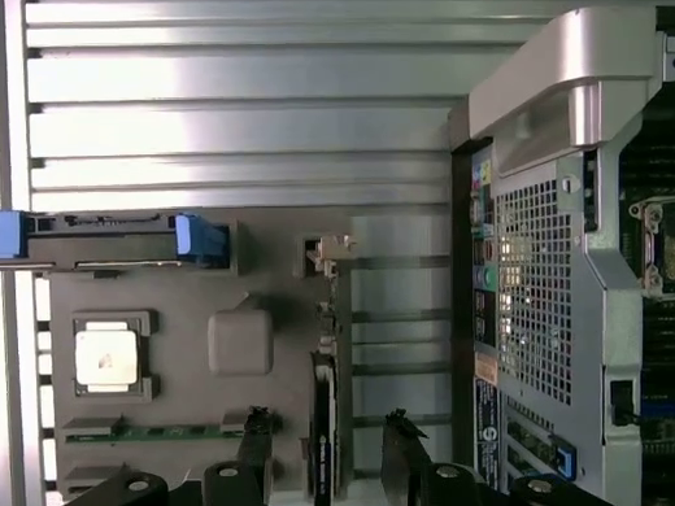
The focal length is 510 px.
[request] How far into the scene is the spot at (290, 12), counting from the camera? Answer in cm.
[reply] Approximately 37.9 cm
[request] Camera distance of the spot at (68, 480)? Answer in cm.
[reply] Approximately 33.3 cm
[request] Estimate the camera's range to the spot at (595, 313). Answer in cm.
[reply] Approximately 22.7 cm
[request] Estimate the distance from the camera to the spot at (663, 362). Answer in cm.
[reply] Approximately 38.1 cm
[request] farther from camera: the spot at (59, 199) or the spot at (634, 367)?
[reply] The spot at (59, 199)
